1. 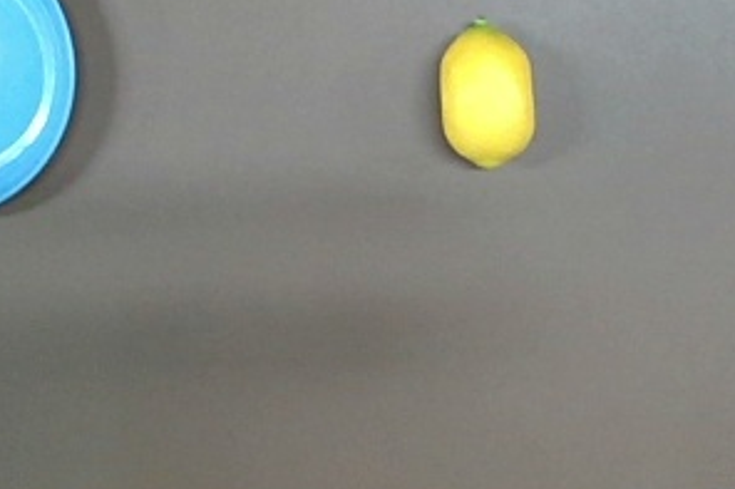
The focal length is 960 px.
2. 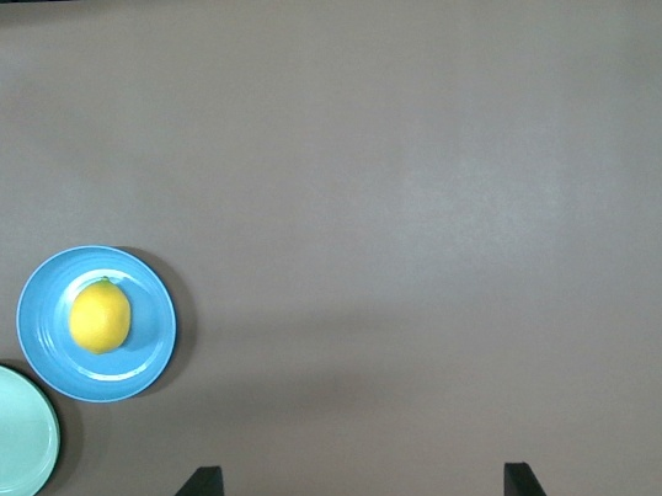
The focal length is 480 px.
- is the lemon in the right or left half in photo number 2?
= left
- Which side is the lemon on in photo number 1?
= right
